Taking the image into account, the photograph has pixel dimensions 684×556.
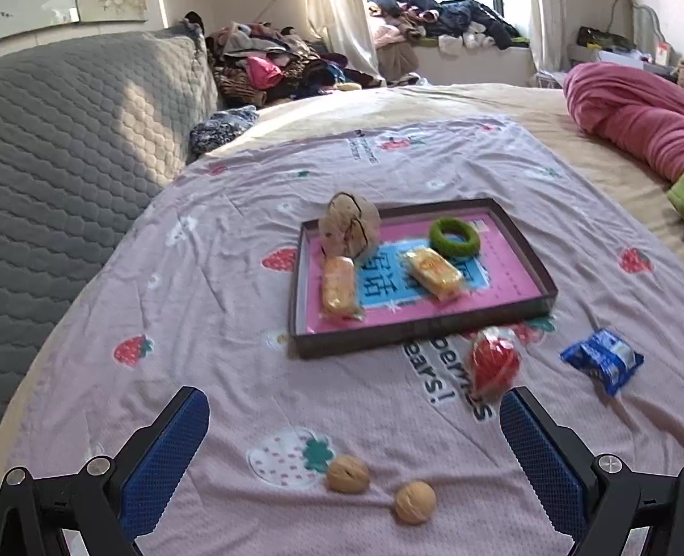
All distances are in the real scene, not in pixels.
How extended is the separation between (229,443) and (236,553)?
108 mm

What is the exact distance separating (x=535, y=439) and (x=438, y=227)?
42.5 centimetres

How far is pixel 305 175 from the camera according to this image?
72.1 cm

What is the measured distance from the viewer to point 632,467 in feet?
0.615

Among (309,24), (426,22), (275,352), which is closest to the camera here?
(275,352)

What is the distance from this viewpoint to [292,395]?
0.333 meters

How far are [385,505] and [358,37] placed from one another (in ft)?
8.645

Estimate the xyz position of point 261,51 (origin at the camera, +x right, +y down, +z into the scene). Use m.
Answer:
(-0.452, -1.240, 1.600)

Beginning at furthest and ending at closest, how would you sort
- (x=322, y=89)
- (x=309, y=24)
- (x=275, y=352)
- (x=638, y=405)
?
1. (x=309, y=24)
2. (x=322, y=89)
3. (x=275, y=352)
4. (x=638, y=405)

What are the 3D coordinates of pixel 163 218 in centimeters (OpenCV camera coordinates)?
(-38.2, -12.8, 67.4)

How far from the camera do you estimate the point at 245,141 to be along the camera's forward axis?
3.658 feet

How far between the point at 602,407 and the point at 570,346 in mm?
79

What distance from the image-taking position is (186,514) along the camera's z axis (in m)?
0.235

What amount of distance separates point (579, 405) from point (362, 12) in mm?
2672

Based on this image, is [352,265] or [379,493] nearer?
[379,493]

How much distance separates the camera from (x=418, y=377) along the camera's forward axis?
1.081 feet

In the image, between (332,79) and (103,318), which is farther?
(332,79)

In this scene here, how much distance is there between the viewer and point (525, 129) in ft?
2.672

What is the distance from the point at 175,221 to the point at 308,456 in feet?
1.859

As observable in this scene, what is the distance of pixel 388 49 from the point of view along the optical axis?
87.15 inches

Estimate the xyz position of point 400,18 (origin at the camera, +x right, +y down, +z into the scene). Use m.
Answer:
(0.435, -2.061, 2.189)

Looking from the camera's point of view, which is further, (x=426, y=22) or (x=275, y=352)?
(x=426, y=22)

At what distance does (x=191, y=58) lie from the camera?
126.2 centimetres
